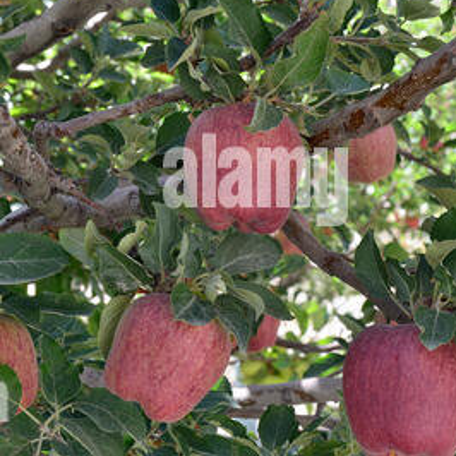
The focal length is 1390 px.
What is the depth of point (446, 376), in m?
0.78
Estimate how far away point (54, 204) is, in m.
0.88
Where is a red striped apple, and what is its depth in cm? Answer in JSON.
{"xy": [407, 396], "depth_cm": 78.6}
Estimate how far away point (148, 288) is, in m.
0.85
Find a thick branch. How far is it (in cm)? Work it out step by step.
Pixel: (336, 266)
Edge pixels: (287, 223), (408, 319)
Apparent size = sqrt((408 - 287)^2 + (319 - 223)^2) = 154 px
Physical size ≈ 9.8 cm
Depth = focal length * physical size / apparent size = 1390 * 9.8 / 154 = 88.5 cm
